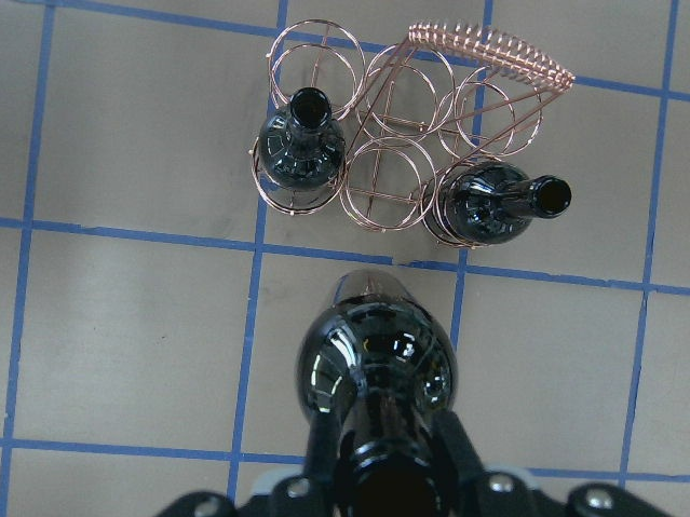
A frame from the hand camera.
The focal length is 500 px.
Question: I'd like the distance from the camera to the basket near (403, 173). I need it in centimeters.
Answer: Approximately 57.7 cm.

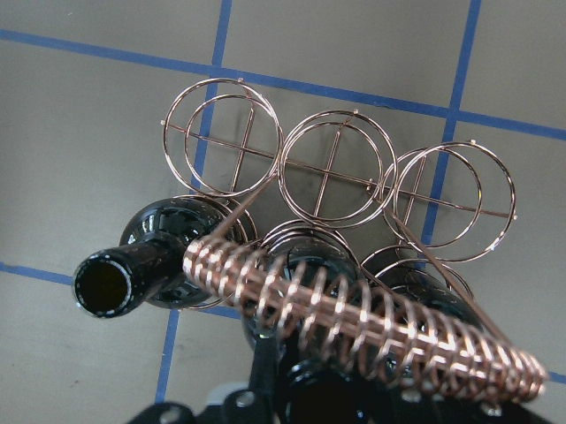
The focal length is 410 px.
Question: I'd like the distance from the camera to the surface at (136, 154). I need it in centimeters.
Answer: Approximately 41.7 cm.

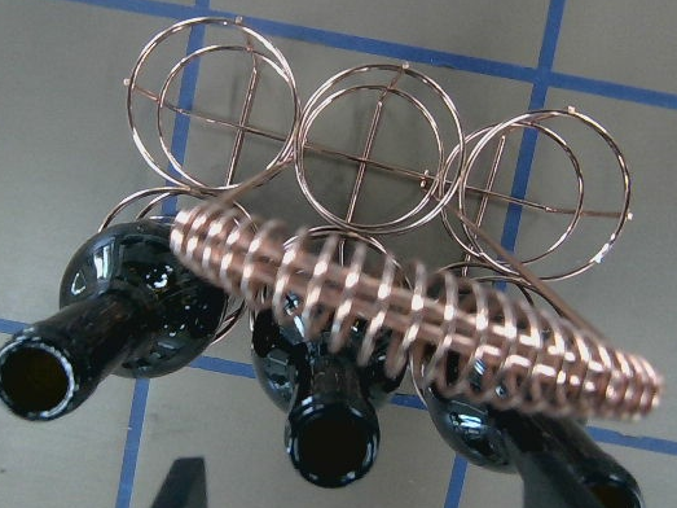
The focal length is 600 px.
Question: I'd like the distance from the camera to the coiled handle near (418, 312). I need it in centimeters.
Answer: Approximately 9.9 cm.

